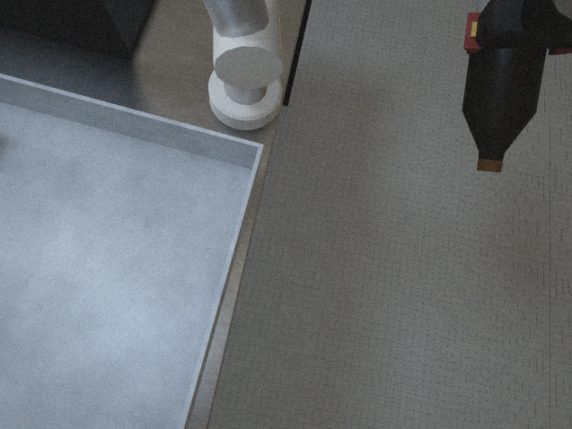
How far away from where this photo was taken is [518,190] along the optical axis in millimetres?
1322

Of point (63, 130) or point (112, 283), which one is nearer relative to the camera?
point (112, 283)

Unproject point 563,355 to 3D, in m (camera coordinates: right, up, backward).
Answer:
(0.802, -0.409, -1.185)

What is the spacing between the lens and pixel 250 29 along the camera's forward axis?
0.420m

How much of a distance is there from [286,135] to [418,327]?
27.12 inches

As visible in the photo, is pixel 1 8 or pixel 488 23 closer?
pixel 488 23

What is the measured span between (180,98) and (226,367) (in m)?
0.747

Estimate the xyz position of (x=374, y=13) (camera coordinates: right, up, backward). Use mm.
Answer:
(312, 714, -1456)

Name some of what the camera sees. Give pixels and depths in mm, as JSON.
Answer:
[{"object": "bottle", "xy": [500, 97], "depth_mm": 500}]

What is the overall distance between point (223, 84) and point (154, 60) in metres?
0.121

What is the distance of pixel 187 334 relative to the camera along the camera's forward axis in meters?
0.492

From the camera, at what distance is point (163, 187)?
54.0 centimetres

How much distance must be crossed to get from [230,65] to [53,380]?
404mm

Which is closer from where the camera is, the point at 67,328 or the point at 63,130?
the point at 67,328

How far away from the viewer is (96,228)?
51.5cm

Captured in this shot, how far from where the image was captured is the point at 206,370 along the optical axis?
486 mm

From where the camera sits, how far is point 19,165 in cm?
52.5

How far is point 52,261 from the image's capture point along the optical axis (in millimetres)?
497
